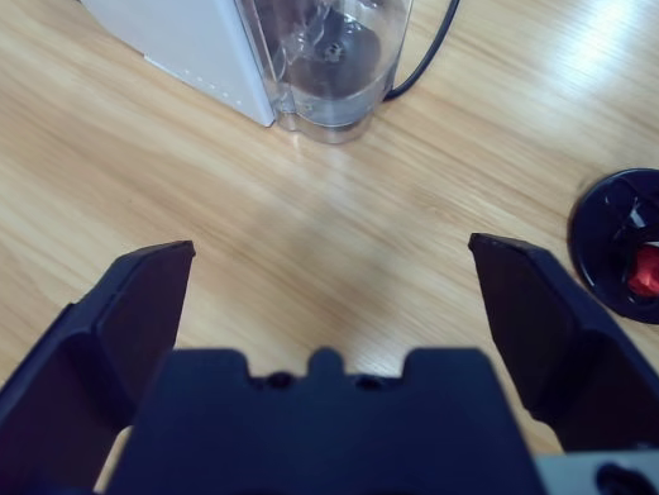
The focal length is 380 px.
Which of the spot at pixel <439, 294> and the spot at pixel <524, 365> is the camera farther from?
My answer is the spot at pixel <439, 294>.
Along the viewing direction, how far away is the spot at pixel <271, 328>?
I'd estimate 268 mm.
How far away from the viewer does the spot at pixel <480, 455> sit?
Roughly 44 mm from the viewpoint.
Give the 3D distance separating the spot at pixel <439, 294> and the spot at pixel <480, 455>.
That's roughly 232 mm.
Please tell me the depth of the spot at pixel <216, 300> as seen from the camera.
Maybe 273 mm.
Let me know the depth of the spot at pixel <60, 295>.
It's 277 mm away.
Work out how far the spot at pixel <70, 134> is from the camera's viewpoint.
Its depth is about 303 mm.
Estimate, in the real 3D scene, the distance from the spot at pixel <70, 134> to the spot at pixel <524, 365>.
It's about 354 mm.
